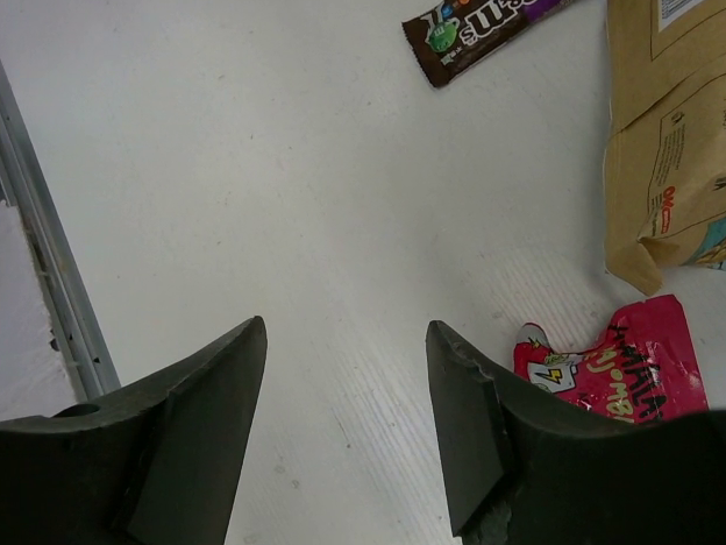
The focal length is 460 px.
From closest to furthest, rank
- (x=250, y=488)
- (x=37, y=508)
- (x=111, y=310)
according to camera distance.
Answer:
(x=37, y=508), (x=250, y=488), (x=111, y=310)

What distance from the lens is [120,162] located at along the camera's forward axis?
410 millimetres

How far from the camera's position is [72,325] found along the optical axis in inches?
15.76

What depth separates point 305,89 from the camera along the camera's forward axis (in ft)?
1.184

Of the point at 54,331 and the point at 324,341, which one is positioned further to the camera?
the point at 54,331

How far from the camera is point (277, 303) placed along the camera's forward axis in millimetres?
339

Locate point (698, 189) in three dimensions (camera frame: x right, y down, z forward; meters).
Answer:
(0.136, -0.034, 0.182)

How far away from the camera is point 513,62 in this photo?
12.29 inches

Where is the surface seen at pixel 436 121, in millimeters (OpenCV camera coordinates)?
(52, -106, 323)

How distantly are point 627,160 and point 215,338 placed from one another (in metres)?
0.296

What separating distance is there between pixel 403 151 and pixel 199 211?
17.3cm

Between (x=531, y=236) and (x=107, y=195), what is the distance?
0.360m

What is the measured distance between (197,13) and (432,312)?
34.0 centimetres

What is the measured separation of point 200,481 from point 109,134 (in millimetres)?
420

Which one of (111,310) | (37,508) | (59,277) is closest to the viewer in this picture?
(37,508)

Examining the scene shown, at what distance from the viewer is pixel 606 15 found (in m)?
0.287

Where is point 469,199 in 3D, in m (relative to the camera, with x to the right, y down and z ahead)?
(0.072, -0.049, 0.307)

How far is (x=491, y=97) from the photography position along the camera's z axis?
31.3 cm

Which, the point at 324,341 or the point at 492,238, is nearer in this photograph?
the point at 492,238

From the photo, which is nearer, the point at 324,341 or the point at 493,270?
the point at 493,270

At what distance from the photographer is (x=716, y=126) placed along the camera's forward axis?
18.1 centimetres

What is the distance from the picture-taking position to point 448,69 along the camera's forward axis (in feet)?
1.053

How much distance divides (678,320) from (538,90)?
16.9 cm
